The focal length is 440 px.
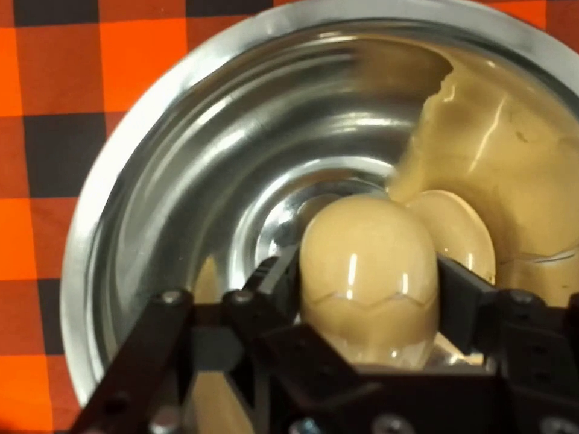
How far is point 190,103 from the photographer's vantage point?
0.480 ft

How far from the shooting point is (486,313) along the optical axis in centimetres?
13.5

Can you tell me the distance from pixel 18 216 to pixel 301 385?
195 millimetres

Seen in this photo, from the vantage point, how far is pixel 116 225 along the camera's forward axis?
155mm

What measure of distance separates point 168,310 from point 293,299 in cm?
4.9

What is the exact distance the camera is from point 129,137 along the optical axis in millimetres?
146

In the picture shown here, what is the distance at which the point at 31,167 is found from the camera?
215 millimetres

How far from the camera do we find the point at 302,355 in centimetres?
9.3

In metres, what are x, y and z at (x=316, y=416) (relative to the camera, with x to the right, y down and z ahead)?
(0.005, 0.036, 0.080)

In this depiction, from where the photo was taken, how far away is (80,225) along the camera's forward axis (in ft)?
0.491

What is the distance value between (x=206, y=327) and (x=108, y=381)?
0.031 metres

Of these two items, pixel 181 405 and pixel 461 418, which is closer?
pixel 461 418

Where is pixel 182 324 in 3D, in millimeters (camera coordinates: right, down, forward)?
(-27, 27, 108)

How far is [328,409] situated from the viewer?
0.256 ft

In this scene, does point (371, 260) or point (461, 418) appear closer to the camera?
point (461, 418)

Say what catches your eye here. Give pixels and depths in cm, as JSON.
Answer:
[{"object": "tan egg", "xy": [370, 253], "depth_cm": 13.9}, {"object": "silver bowl", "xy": [174, 157], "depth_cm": 16.1}]

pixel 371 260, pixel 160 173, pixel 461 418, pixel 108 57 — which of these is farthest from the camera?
pixel 108 57

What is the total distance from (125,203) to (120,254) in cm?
2.0
